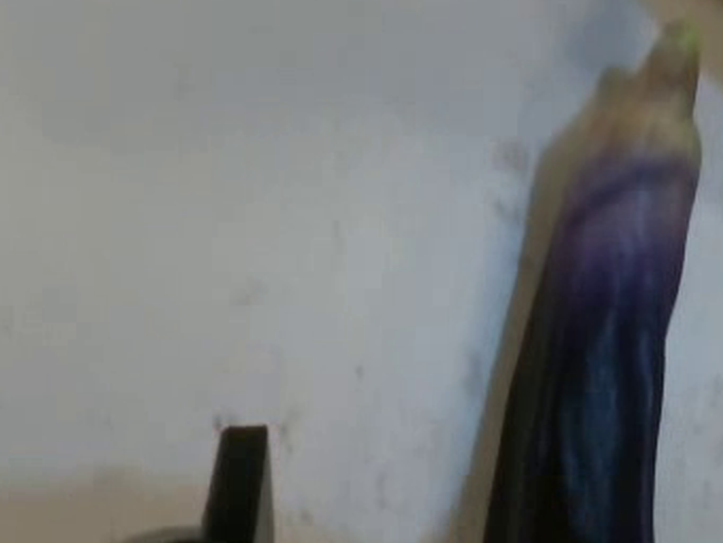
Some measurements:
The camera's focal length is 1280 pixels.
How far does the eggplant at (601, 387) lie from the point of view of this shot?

294 millimeters.

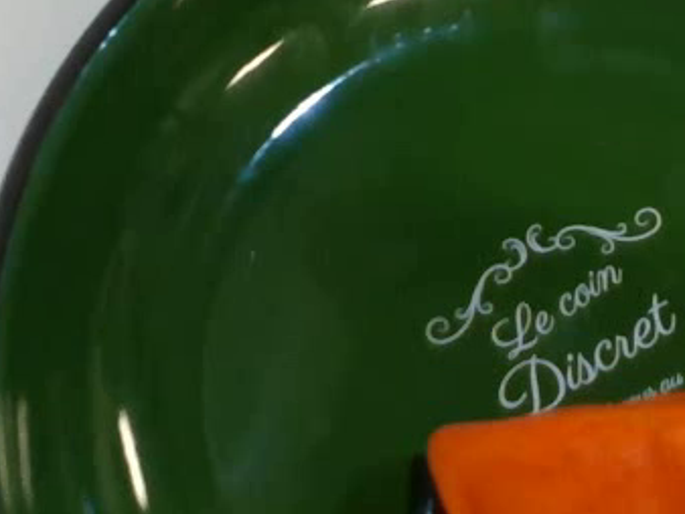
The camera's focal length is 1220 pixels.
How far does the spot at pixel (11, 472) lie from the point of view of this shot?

221 millimeters.

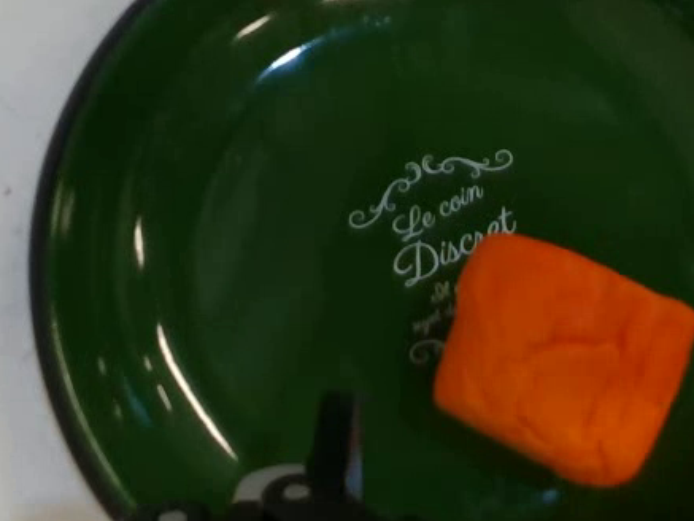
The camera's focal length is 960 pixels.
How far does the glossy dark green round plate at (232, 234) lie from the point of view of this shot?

287 millimeters.

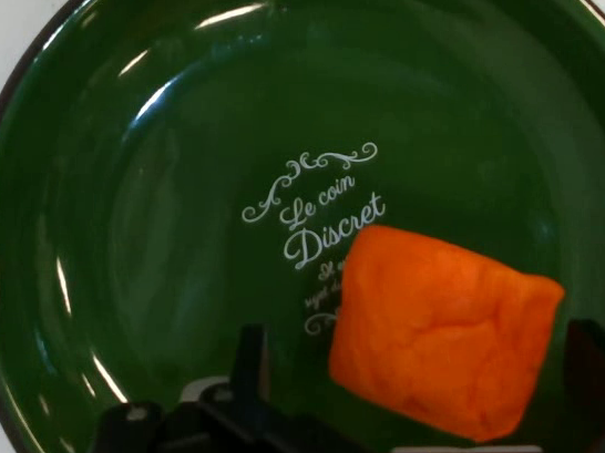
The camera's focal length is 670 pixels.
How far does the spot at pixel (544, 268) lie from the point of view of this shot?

227 millimeters.

